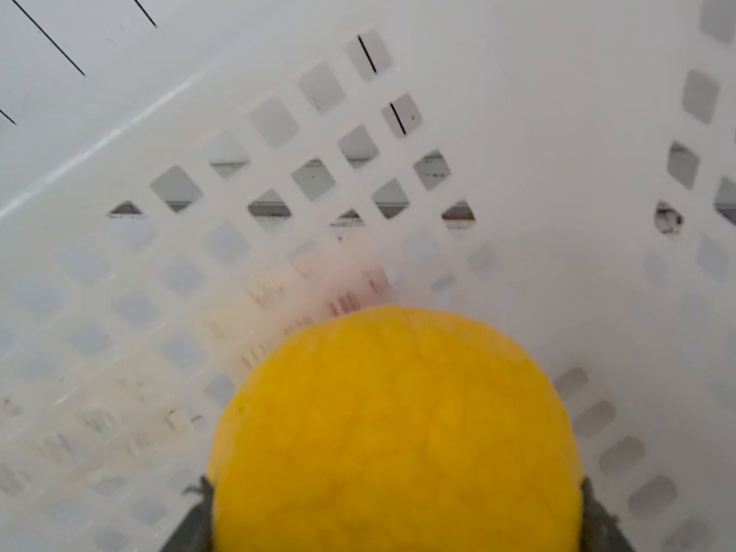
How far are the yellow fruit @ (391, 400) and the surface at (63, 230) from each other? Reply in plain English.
The vector from the yellow fruit @ (391, 400) to the surface at (63, 230) has a length of 69 millimeters.

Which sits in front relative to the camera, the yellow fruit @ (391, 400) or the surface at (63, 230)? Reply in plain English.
Of the surface at (63, 230) and the yellow fruit @ (391, 400), the one nearer the lens is the yellow fruit @ (391, 400).

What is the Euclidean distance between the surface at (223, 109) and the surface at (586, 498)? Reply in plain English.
The distance from the surface at (223, 109) to the surface at (586, 498) is 87 millimeters.

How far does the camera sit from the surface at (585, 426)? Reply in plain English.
From where the picture was taken, the surface at (585, 426) is about 151 millimeters away.

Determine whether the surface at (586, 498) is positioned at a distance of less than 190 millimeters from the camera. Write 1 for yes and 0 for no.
1

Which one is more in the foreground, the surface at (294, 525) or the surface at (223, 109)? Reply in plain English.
Of the surface at (294, 525) and the surface at (223, 109), the one in front from the camera's view is the surface at (294, 525).

